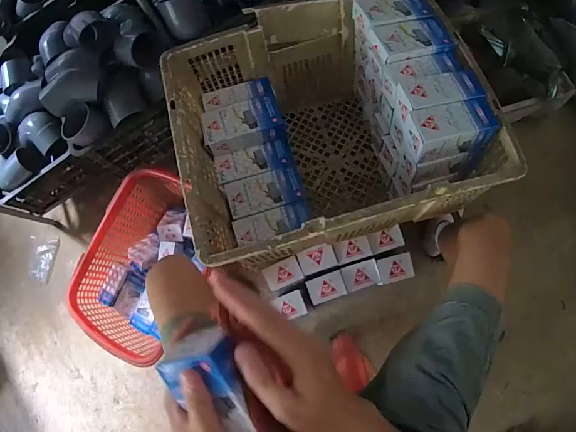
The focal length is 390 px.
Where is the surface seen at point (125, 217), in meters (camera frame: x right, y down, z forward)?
(-0.418, -0.003, 0.937)

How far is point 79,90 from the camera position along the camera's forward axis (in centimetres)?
76.3

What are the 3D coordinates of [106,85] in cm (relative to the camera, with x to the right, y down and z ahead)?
(-40.1, -32.2, 79.5)

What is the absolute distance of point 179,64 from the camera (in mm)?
577

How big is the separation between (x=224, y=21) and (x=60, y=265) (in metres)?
0.924

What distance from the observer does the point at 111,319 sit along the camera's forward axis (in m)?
0.905

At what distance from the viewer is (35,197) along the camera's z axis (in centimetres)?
92.7

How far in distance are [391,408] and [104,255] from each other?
0.788 metres

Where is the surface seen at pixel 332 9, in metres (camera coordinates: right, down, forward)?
(0.094, -0.358, 0.596)

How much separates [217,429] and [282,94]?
637mm

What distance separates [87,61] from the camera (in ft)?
2.536

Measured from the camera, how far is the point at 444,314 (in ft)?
1.703

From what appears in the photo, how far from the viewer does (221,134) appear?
2.050 feet

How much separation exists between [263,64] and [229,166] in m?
0.199

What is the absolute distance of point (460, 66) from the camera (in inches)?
20.61

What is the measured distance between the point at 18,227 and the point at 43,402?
66.7 centimetres

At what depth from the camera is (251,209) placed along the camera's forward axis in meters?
0.645
